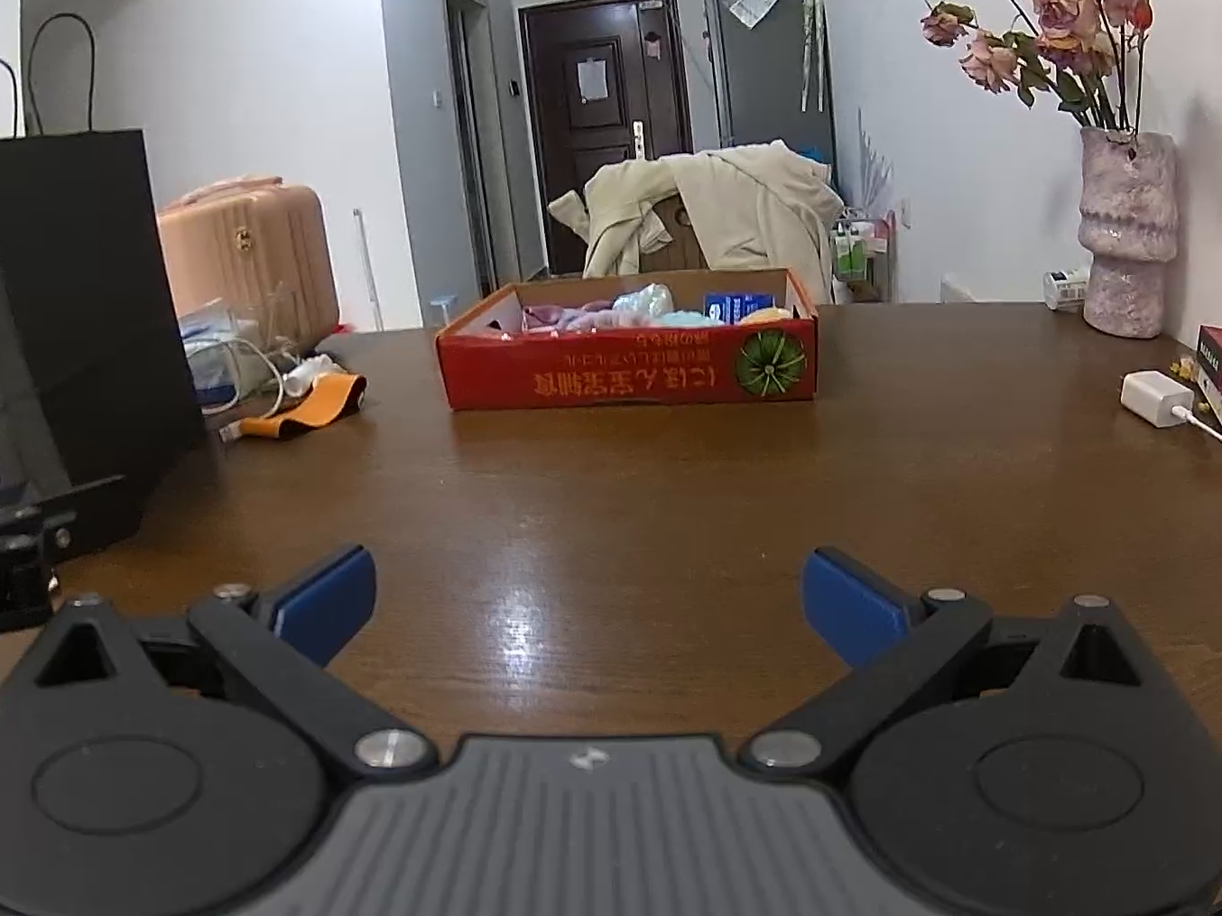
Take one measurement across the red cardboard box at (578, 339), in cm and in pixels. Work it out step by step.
Actual size ≈ 31.9 cm
Edges: (436, 344), (816, 333)
Size in pixels = √((816 − 436)² + (344 − 333)²) = 380 px
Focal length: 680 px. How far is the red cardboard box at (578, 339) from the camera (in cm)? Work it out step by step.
Distance from the camera = focal length × actual size ÷ size in pixels = 680 × 31.9 ÷ 380 = 57.1 cm
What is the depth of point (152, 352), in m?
0.53
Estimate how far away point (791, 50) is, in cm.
269.8
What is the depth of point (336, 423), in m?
0.60
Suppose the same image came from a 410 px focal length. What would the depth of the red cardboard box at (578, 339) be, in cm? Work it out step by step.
Distance from the camera = focal length × actual size ÷ size in pixels = 410 × 31.9 ÷ 380 = 34.4 cm
